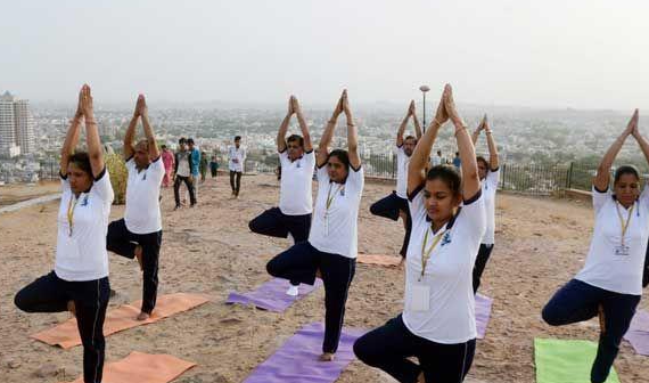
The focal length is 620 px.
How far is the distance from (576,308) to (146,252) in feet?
14.2

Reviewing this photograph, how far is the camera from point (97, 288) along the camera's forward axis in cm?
452

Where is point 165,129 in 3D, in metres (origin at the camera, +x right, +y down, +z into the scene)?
(-14.14, -5.52, 55.97)

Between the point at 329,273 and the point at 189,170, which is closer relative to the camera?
the point at 329,273

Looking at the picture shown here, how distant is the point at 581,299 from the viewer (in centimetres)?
475

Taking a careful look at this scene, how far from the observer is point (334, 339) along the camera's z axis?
5.73 m

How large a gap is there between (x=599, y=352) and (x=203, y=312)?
4273mm

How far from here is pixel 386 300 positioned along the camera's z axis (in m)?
7.90

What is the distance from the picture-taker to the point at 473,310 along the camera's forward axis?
3473mm

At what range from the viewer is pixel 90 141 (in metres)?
4.50

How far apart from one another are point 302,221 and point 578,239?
25.3 ft

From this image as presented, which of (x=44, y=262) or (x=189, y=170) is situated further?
(x=189, y=170)

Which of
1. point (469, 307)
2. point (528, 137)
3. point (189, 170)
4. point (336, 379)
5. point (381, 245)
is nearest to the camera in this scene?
point (469, 307)

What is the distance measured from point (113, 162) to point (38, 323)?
380 inches

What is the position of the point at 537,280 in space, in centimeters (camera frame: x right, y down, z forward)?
(318, 133, 925)

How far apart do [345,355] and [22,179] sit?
72.0 feet

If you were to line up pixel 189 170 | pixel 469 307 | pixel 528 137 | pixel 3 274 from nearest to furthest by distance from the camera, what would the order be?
pixel 469 307, pixel 3 274, pixel 189 170, pixel 528 137

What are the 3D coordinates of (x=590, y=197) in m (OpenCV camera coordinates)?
(8.12, 0.19, 18.95)

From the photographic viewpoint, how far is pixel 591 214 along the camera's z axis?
17.0 meters

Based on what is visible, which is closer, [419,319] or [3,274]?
[419,319]

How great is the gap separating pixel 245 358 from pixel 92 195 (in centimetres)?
218

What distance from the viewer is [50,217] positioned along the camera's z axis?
14695 mm

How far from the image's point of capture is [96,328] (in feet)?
15.0
